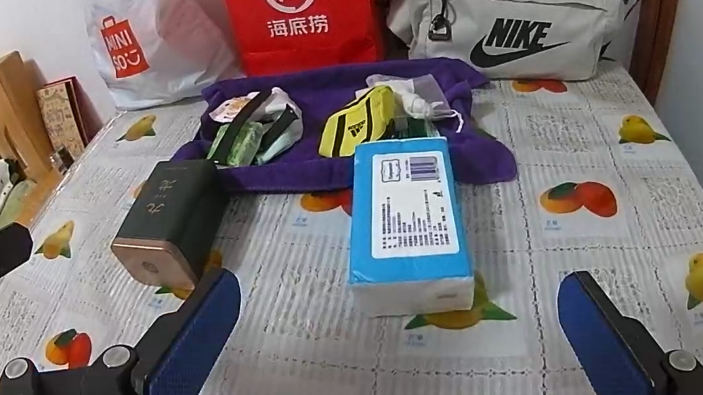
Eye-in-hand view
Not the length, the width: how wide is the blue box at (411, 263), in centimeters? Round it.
9 cm
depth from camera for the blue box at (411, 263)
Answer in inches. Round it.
11 in
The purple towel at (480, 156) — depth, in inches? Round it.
16 in
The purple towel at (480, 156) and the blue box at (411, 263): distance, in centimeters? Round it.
17 cm
